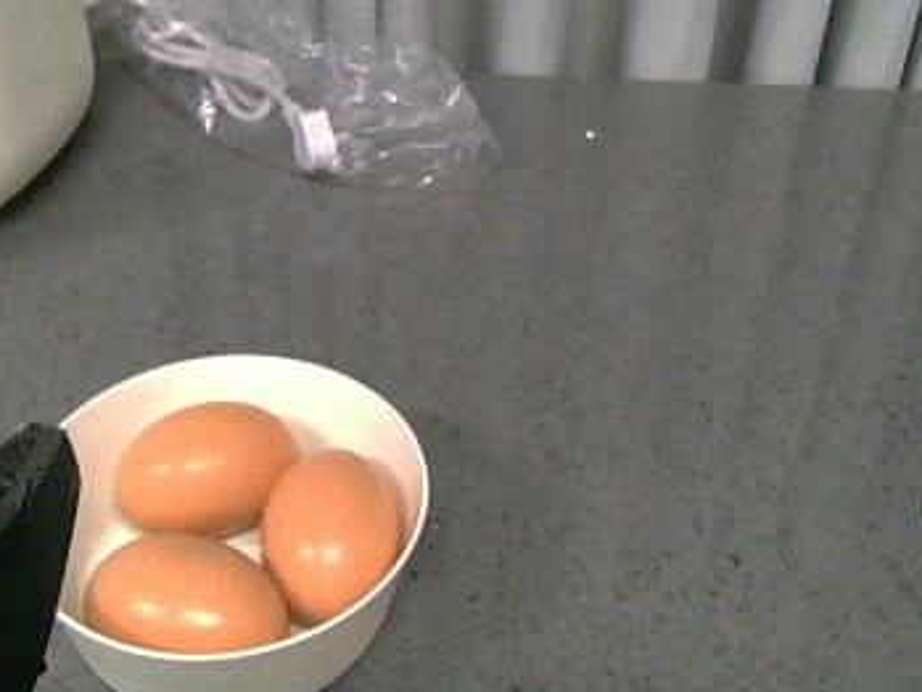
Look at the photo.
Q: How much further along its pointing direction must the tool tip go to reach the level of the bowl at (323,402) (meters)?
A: 0.196
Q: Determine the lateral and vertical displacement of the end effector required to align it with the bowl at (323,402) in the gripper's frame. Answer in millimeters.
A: left 33, then down 156
